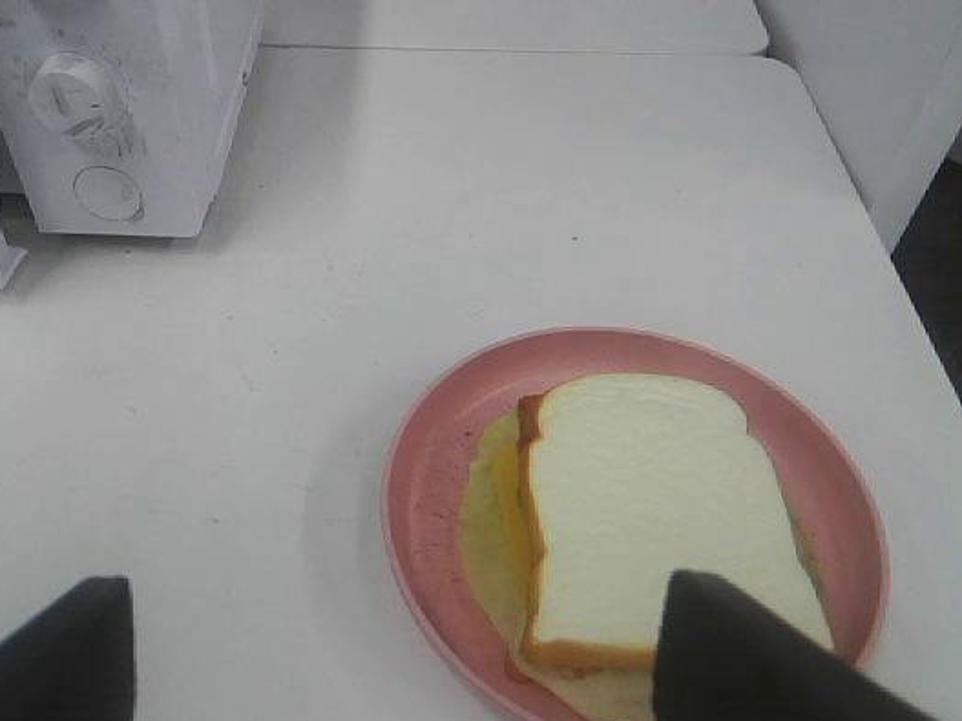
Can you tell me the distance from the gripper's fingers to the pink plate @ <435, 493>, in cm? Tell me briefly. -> About 30 centimeters.
